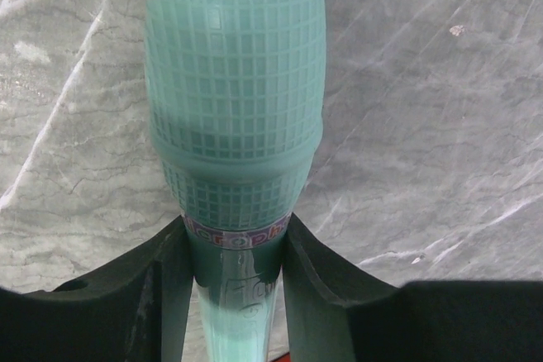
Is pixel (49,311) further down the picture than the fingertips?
yes
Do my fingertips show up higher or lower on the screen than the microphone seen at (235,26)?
lower
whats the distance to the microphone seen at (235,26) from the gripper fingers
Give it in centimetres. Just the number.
9.2
